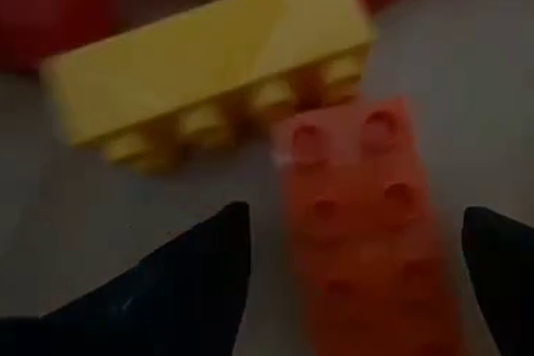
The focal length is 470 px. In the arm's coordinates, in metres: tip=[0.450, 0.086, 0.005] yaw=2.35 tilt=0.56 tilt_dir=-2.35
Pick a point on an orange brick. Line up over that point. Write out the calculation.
Orange brick: pixel (357, 228)
Spot straight below the gripper: (364, 221)
Offset right in the picture: about -0.004 m
Offset up in the picture: about -0.002 m
Picture right, in the arm's axes = (cos(yaw), sin(yaw)) = (cos(2.35), sin(2.35)) = (-0.703, 0.711)
Picture up, in the arm's axes = (-sin(yaw), cos(yaw)) = (-0.711, -0.703)
Move = offset right * picture right + offset up * picture up = -0.004 * (-0.703, 0.711) + (-0.002) * (-0.711, -0.703) = (0.004, -0.001) m
Target = tip + move = (0.450, 0.086) + (0.004, -0.001) = (0.454, 0.085) m
Distance to move = sqrt(0.004^2 + (-0.001)^2) = 0.004 m
Lined up before the move (within 0.02 m)? 0.004 < 0.02, so yes
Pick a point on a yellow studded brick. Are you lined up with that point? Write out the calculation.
Yellow studded brick: pixel (215, 54)
Spot straight below the gripper: (364, 221)
Offset right in the picture: about -0.031 m
Offset up in the picture: about 0.031 m
Picture right, in the arm's axes = (cos(yaw), sin(yaw)) = (cos(2.35), sin(2.35)) = (-0.703, 0.711)
Picture up, in the arm's axes = (-sin(yaw), cos(yaw)) = (-0.711, -0.703)
Move = offset right * picture right + offset up * picture up = -0.031 * (-0.703, 0.711) + 0.031 * (-0.711, -0.703) = (0.000, -0.044) m
Target = tip + move = (0.450, 0.086) + (0.000, -0.044) = (0.450, 0.042) m
Distance to move = sqrt(0.000^2 + (-0.044)^2) = 0.044 m
Lined up (within 0.02 m)? 0.044 >= 0.02, so no
